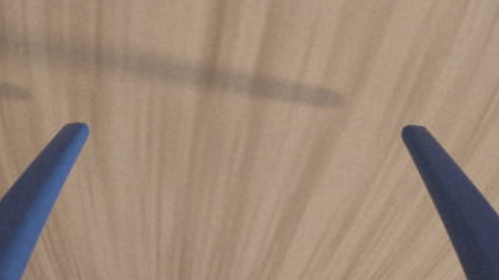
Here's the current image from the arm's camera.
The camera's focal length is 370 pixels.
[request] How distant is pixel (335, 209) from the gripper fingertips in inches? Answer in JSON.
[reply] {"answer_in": 2.1}
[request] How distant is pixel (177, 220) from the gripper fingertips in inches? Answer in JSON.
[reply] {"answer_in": 2.1}
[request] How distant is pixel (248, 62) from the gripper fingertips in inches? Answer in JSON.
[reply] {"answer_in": 0.7}
